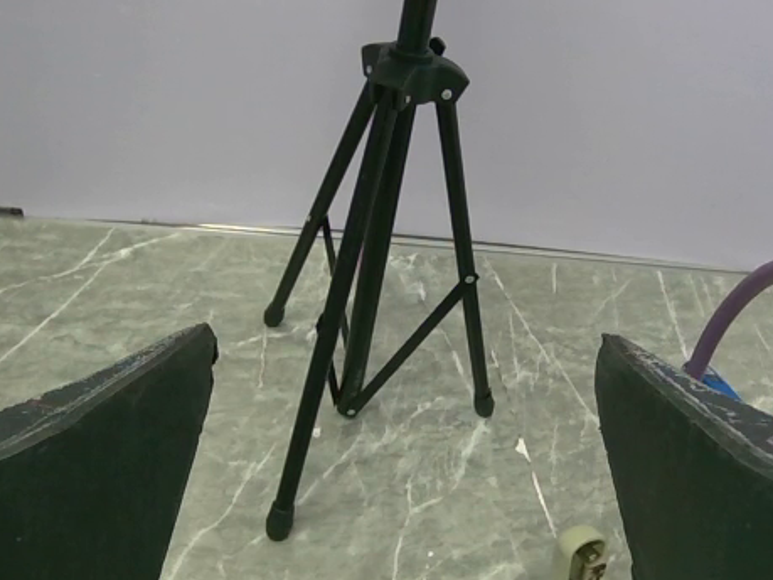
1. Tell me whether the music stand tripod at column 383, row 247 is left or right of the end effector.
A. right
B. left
B
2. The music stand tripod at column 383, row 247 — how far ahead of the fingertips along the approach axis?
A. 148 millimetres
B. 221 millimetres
B
